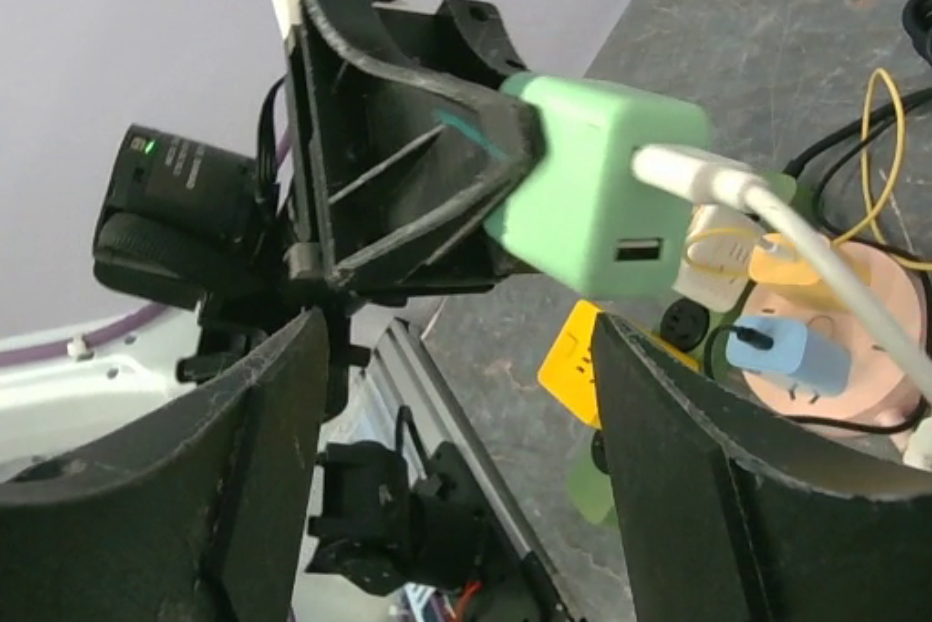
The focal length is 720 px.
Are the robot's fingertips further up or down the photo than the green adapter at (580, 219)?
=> Down.
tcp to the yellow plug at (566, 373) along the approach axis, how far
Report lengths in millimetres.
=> About 130 millimetres.
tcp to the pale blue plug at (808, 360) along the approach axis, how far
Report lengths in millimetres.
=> About 90 millimetres.
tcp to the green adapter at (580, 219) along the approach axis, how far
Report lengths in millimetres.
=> About 10 millimetres.
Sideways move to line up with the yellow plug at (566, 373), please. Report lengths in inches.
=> 2.4 inches right.
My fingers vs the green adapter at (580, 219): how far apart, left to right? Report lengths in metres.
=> 0.023 metres right.
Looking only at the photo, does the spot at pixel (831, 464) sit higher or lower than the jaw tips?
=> Lower.
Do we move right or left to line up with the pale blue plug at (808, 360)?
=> Right.
